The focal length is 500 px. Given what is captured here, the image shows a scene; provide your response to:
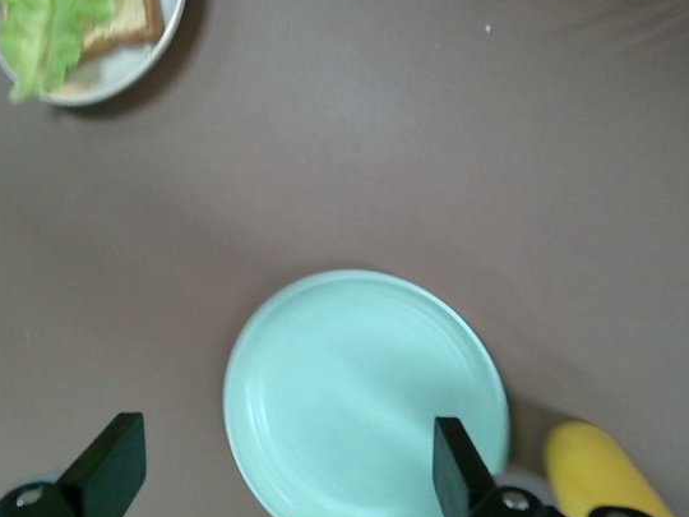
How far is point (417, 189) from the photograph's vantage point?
0.36 meters

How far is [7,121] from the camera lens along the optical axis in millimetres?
440

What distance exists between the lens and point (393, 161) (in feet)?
1.18

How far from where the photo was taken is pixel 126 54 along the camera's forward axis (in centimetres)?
40.2

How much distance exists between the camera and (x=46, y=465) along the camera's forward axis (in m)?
0.43

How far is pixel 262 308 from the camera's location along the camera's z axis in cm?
35.8

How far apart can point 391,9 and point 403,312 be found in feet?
0.72

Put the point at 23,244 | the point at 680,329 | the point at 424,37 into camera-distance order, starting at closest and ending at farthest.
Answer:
the point at 680,329
the point at 424,37
the point at 23,244

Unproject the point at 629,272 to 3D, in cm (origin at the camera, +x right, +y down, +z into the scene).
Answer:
(18.5, 0.9, 32.6)

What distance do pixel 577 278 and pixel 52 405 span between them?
442 mm

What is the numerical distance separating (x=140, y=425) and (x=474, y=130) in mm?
287

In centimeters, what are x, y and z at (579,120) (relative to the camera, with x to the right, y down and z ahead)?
(15.7, -9.2, 33.2)

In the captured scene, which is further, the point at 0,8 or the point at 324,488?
the point at 0,8

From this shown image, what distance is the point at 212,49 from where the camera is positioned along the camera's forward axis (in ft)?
1.29

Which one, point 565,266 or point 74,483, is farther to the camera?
point 565,266

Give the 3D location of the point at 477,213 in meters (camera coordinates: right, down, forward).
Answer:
(0.093, -0.031, 0.347)

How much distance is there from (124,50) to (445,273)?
12.65 inches

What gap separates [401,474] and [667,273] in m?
0.22

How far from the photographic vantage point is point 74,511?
0.357 feet

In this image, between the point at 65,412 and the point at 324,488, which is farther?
the point at 65,412

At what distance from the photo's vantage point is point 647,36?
322 mm

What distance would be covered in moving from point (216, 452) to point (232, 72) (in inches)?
12.04

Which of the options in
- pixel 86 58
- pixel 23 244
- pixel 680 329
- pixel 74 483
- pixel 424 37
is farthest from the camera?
pixel 23 244
